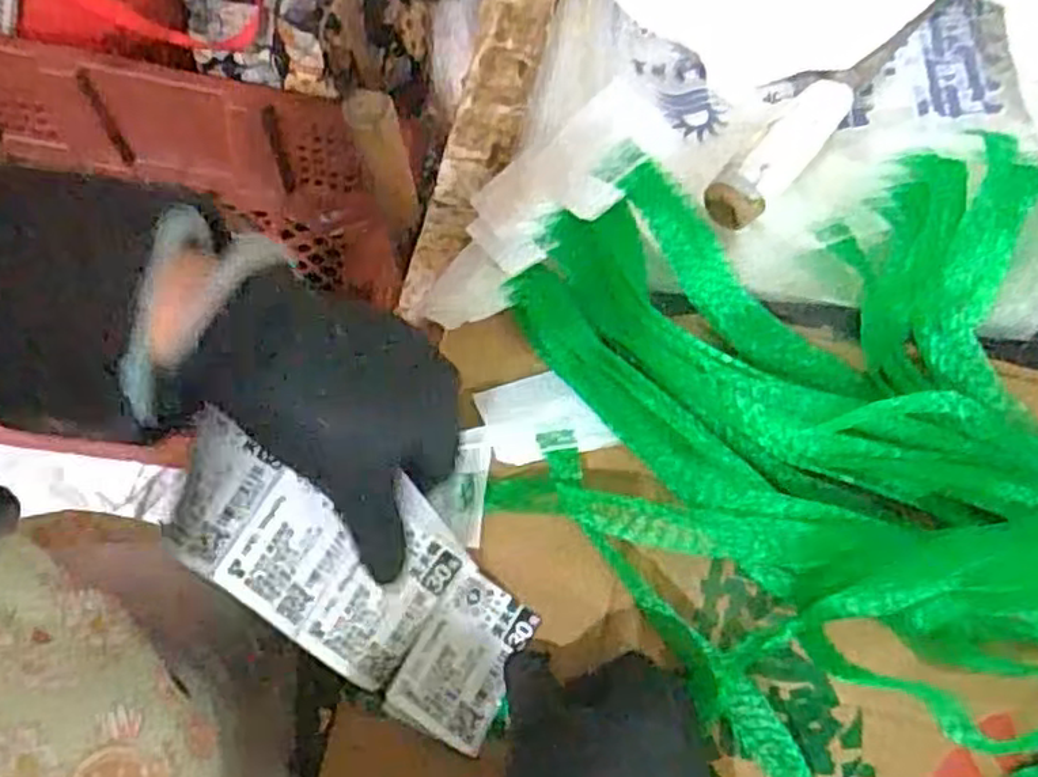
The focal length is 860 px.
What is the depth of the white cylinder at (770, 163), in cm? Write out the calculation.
Edge pixels: (847, 84), (714, 222)
Real size ≈ 8.5 cm
Size in pixels = sqrt((847 - 714)^2 + (222 - 84)^2) = 192 px
Distance = focal length * real size / size in pixels = 860 * 8.5 / 192 = 38.1 cm
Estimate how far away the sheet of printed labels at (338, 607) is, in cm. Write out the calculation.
Edge pixels: (192, 451), (504, 680)
Real size ≈ 14.4 cm
Size in pixels = sqrt((504 - 192)^2 + (680 - 451)^2) = 387 px
Distance = focal length * real size / size in pixels = 860 * 14.4 / 387 = 32.0 cm
